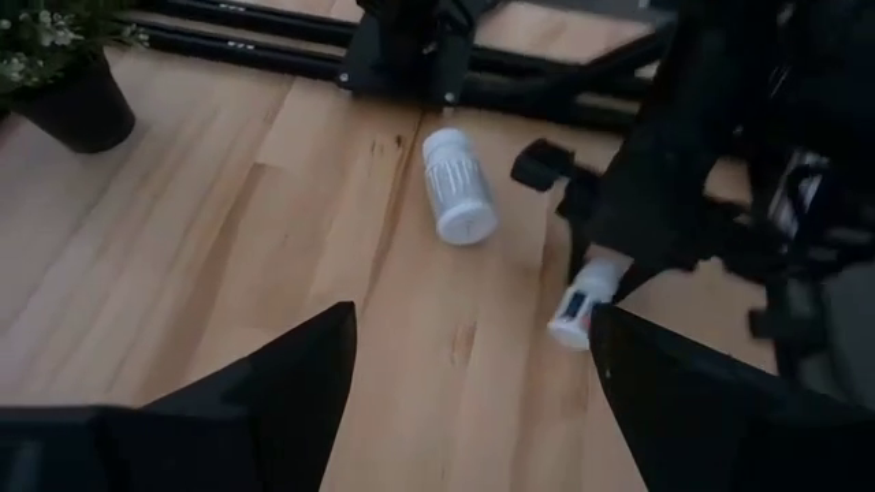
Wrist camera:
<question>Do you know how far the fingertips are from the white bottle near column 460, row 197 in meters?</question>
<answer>About 0.250m from the white bottle near column 460, row 197.</answer>
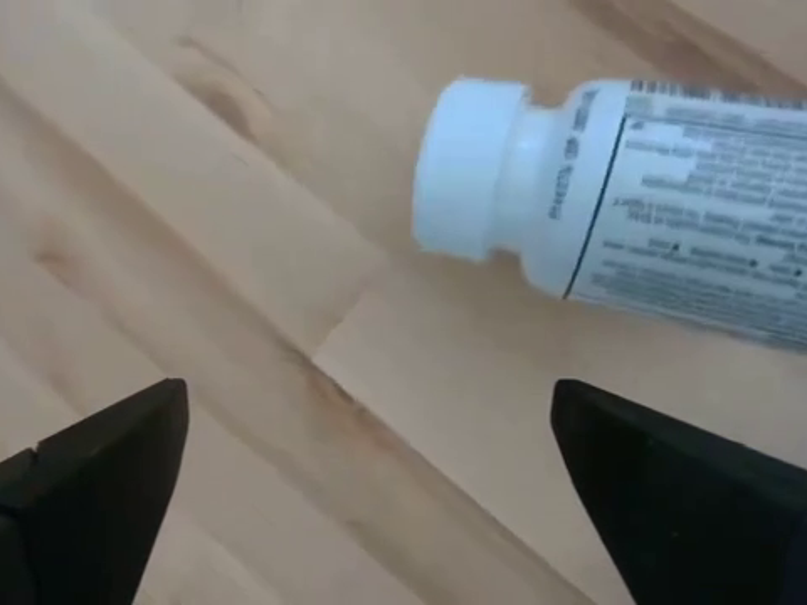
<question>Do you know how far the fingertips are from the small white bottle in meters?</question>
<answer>About 0.066m from the small white bottle.</answer>
